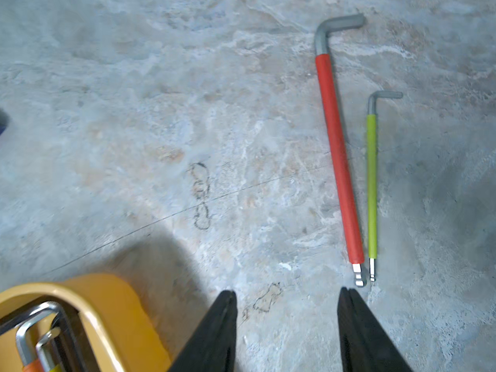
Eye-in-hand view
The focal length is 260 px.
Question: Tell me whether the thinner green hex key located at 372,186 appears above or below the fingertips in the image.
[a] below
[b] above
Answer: b

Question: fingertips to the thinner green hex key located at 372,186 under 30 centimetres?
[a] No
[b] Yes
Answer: b

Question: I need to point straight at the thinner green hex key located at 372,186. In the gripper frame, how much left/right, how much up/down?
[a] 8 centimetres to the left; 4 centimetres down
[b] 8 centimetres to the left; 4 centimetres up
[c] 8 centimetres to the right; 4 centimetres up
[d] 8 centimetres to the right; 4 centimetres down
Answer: d

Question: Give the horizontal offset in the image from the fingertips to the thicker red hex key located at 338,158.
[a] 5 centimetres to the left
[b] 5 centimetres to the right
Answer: b

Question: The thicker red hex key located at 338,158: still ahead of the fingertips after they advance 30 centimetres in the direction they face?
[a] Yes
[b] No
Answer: b

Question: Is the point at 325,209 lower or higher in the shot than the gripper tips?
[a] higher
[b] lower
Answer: a

